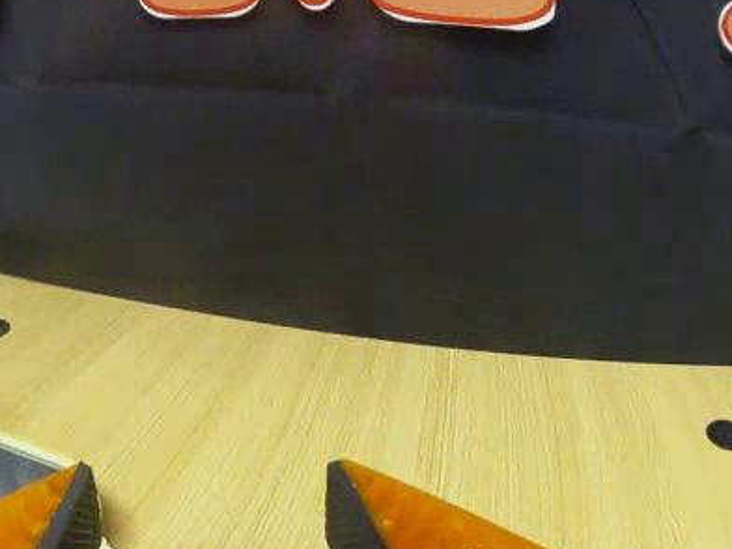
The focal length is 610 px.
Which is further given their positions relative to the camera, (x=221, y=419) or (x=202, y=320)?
(x=202, y=320)

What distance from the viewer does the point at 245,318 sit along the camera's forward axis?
68.7 cm

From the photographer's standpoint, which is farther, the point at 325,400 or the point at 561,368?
the point at 561,368

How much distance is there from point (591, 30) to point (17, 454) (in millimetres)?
586

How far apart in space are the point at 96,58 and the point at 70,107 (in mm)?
72

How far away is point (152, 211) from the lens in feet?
2.005

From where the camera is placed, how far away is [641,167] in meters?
0.501

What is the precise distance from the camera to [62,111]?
1.796 feet

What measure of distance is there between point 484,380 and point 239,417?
25.6 centimetres

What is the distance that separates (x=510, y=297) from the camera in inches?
24.06

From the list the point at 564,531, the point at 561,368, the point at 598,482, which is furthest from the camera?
the point at 561,368

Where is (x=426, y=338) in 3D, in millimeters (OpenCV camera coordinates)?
(69, 81, 661)

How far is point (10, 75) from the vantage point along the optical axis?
529 millimetres

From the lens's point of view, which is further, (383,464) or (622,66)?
(383,464)

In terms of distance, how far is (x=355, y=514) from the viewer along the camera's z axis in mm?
136

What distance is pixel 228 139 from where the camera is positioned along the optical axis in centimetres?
54.5

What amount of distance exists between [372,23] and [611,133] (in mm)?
235

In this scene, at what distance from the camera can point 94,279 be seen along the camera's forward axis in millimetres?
687

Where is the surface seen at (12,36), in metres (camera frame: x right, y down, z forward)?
(-0.360, -0.284, 0.501)

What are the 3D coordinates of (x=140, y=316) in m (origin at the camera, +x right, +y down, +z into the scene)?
(-0.268, 0.061, 0.685)

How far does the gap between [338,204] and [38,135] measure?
0.344m

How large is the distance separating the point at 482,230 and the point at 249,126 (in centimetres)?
24.8

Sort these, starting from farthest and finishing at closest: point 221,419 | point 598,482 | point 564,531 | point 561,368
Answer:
point 561,368 → point 221,419 → point 598,482 → point 564,531
